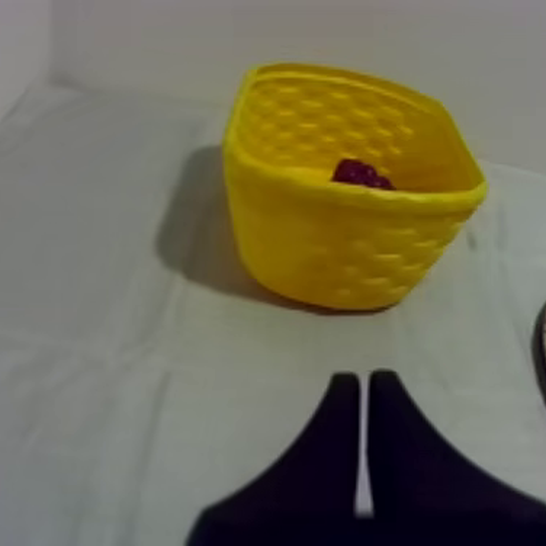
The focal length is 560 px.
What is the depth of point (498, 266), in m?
0.52
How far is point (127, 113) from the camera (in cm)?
60.4
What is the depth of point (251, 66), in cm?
63.8
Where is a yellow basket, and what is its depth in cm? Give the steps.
Position in the image: (327, 247)
Endpoints: (224, 161), (465, 222)
Apparent size = √((465 − 224)² + (222 − 161)²) = 249 px
Real size ≈ 17.0 cm
Depth = focal length × real size / apparent size = 560 × 17.0 / 249 = 38.2 cm
